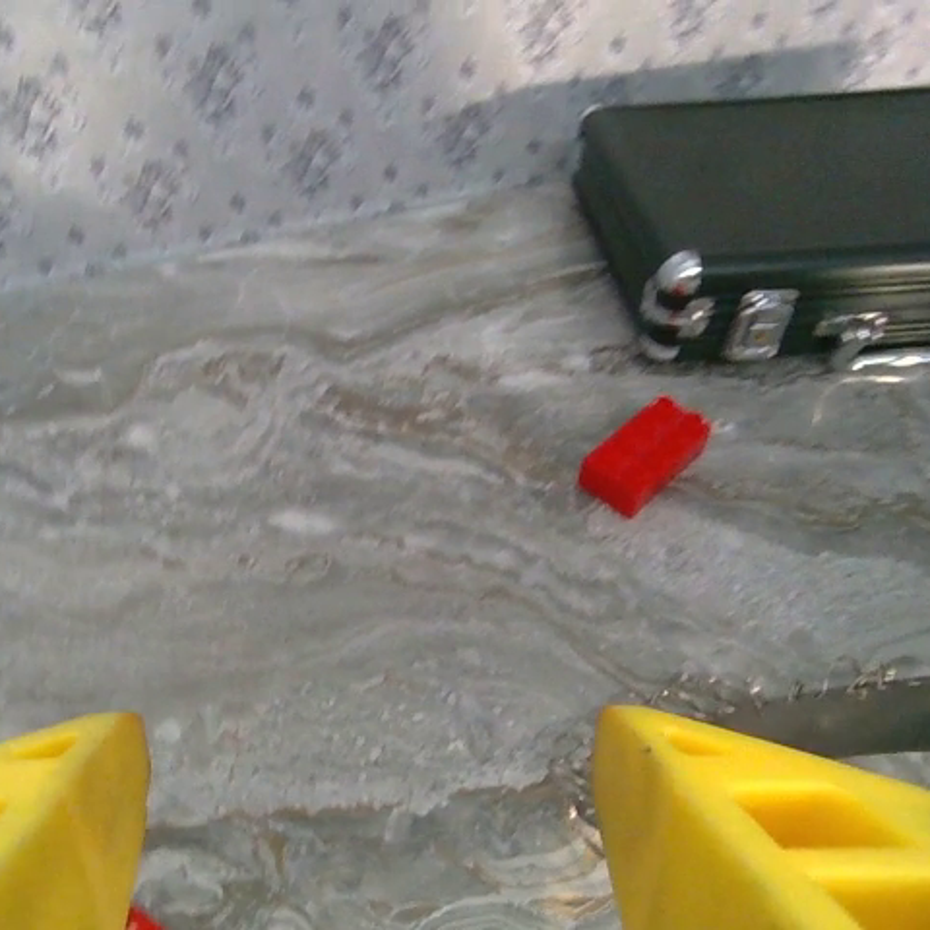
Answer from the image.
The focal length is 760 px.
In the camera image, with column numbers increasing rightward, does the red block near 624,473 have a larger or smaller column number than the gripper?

larger

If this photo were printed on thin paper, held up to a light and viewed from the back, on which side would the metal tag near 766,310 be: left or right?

left

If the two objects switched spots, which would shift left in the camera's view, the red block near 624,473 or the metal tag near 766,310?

the metal tag

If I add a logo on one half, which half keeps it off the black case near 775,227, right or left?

left

